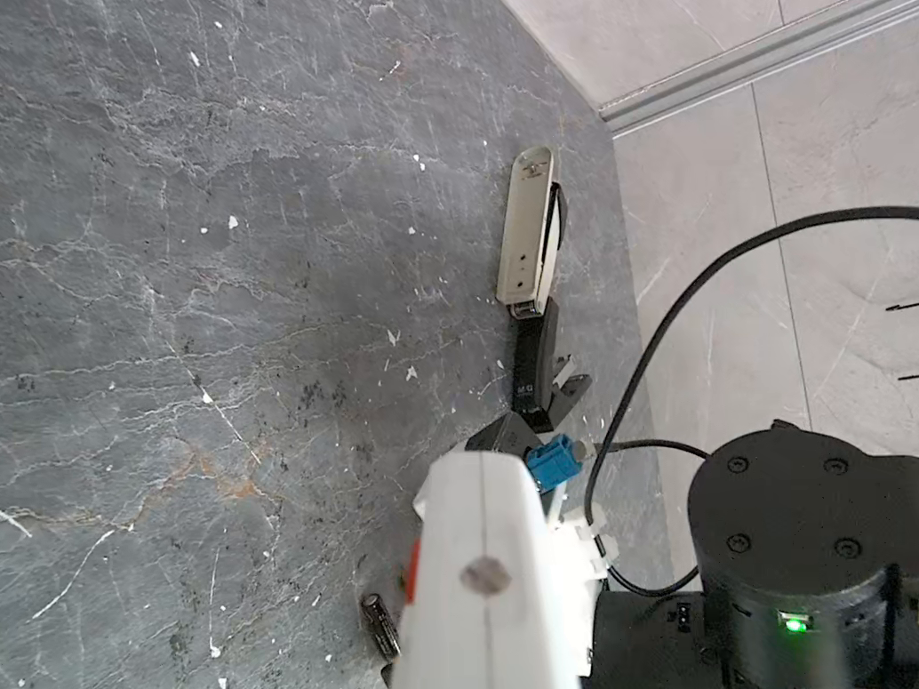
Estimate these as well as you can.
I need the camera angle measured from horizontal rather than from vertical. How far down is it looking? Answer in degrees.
32
